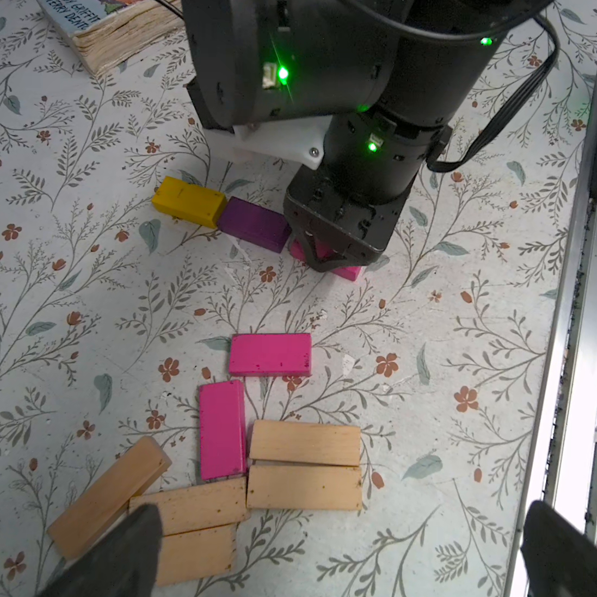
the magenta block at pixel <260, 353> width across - 2.9 centimeters
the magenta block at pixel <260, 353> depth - 27.3 centimeters
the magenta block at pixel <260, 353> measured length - 6.0 centimeters
